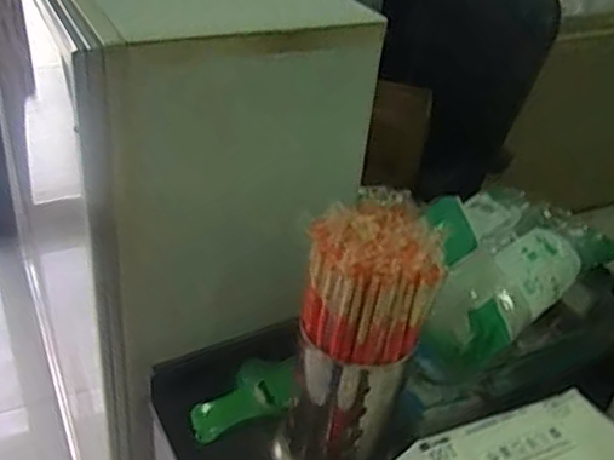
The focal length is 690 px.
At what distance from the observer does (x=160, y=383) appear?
68.3cm

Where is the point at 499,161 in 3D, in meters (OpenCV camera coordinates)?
(0.493, -0.177, 1.818)

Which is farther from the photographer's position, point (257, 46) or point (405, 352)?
point (257, 46)

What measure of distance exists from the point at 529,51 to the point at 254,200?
1205mm

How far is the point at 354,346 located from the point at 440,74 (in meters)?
1.406

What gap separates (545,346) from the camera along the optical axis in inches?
31.40

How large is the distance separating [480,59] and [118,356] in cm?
128.5

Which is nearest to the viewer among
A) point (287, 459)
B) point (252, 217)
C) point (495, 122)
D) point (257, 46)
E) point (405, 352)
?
point (405, 352)

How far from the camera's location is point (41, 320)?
1902 mm

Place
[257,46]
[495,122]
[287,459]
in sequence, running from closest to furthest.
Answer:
1. [257,46]
2. [287,459]
3. [495,122]

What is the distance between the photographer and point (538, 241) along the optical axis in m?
0.676

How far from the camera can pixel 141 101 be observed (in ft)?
1.966

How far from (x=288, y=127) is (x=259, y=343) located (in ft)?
0.741

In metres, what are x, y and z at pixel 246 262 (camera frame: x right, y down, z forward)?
(-0.074, 0.039, 0.820)

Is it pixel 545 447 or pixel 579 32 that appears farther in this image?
pixel 579 32

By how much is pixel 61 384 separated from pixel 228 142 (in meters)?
1.356

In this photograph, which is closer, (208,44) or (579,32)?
(208,44)

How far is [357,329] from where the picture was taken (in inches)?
20.39

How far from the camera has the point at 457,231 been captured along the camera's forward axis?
58.7 cm

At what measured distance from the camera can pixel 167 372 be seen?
27.06 inches

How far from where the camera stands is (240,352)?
2.338 feet

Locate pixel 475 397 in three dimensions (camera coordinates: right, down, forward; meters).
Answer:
(0.191, 0.193, 0.808)

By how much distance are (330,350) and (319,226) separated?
98 mm
